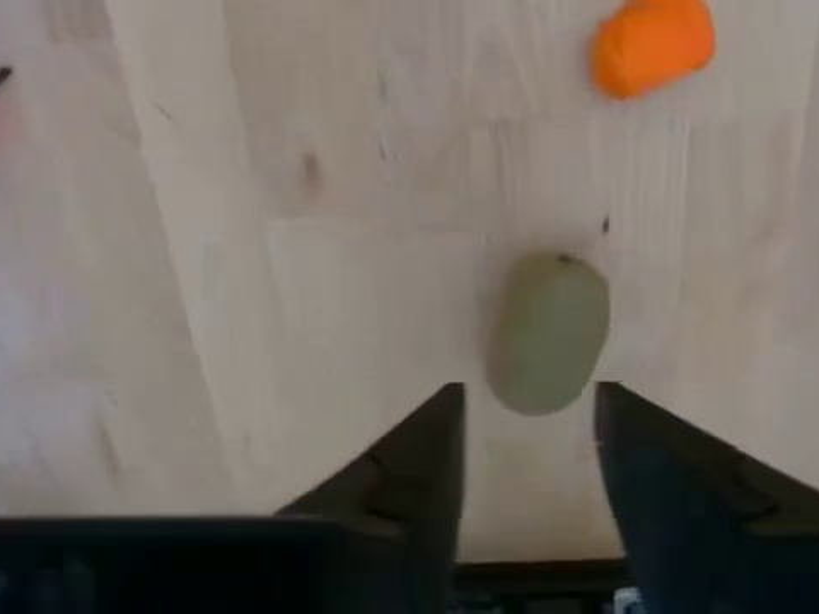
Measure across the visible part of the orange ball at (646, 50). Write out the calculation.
Real span ≈ 4.4 cm
Edge pixels: (587, 50), (714, 50)
Apparent span = 714 - 587 = 127 px
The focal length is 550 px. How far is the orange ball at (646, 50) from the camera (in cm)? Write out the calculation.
Depth = focal length * real span / apparent span = 550 * 4.4 / 127 = 19.1 cm
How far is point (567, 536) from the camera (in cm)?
31.1
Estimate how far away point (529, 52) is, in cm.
22.0
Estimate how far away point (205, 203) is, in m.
0.25
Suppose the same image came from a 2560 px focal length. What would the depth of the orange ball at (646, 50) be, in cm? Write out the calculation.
Depth = focal length * real span / apparent span = 2560 * 4.4 / 127 = 88.7 cm
